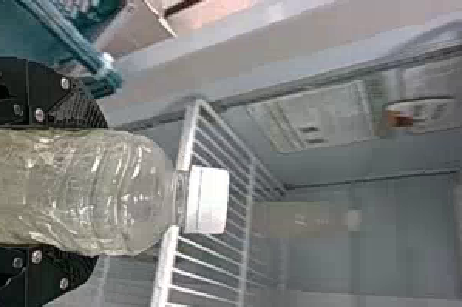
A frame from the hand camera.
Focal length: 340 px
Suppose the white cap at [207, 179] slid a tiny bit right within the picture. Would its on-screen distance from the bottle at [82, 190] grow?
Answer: Yes.
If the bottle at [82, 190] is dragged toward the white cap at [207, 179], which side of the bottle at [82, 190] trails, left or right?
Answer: Left.
